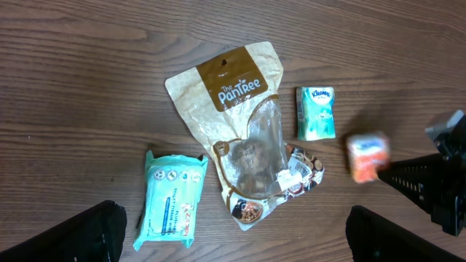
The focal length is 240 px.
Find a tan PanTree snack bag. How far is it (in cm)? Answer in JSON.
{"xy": [222, 92], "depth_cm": 28.5}
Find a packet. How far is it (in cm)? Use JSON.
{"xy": [314, 97], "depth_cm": 32.3}
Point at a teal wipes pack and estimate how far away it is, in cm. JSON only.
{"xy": [175, 172], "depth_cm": 29.3}
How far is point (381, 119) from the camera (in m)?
0.401
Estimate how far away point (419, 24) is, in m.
0.393
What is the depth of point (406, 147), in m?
0.427
